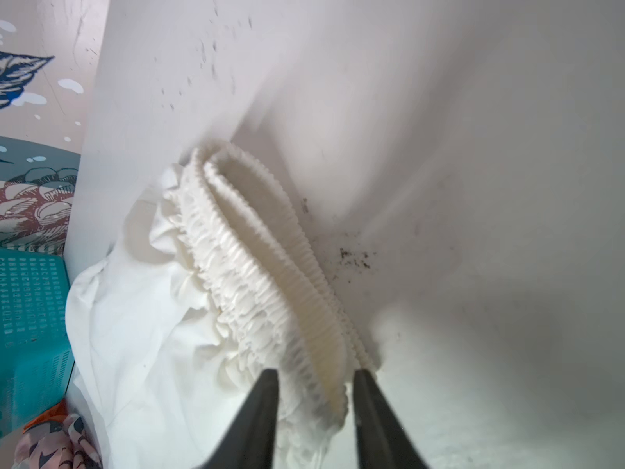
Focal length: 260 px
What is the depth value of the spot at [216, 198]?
13.0 cm
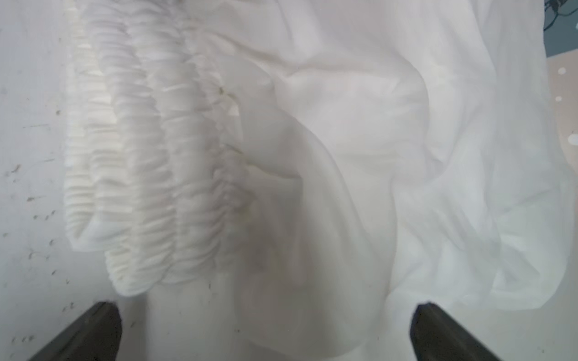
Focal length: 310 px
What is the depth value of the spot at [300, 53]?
15.3 cm
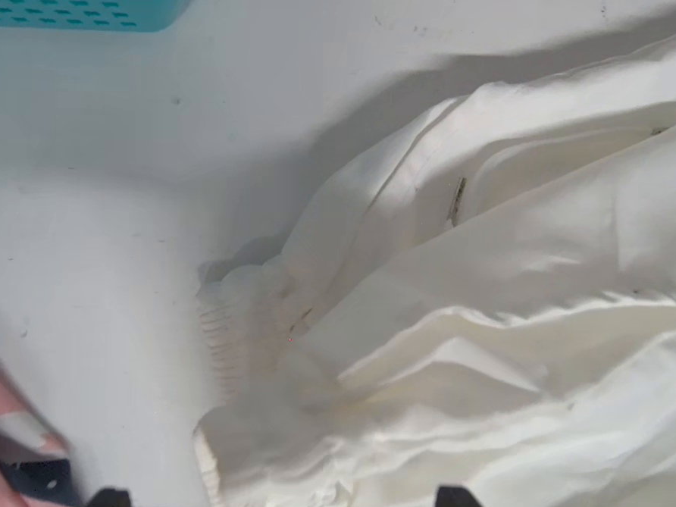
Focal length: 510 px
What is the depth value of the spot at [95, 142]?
20.9 cm
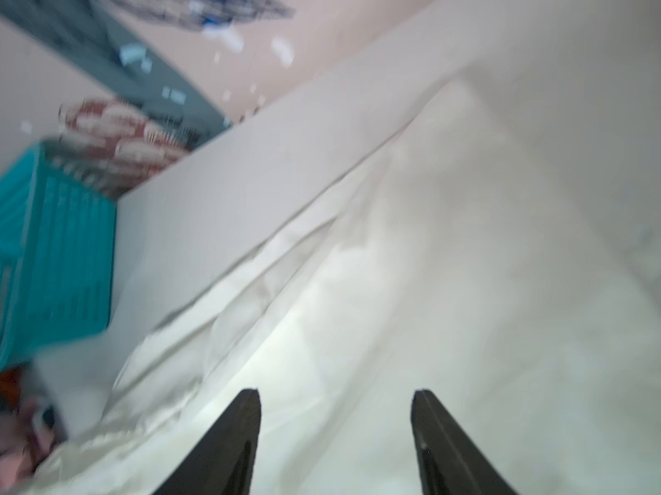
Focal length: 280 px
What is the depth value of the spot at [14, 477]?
34.7 cm
